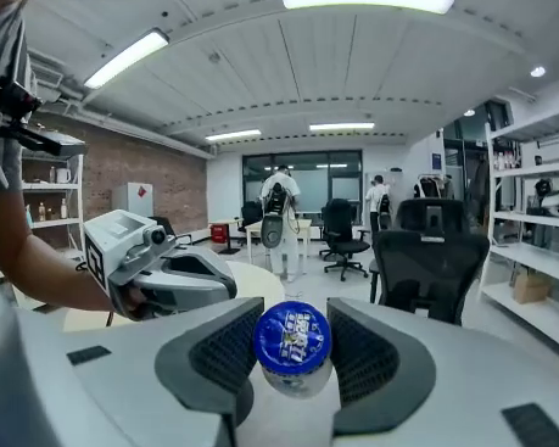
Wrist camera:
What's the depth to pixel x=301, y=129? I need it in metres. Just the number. 4.40
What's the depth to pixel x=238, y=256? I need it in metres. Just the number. 4.03
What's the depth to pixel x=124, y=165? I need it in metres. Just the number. 2.95
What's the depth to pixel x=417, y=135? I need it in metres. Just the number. 3.60
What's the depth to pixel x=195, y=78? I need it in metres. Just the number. 2.10
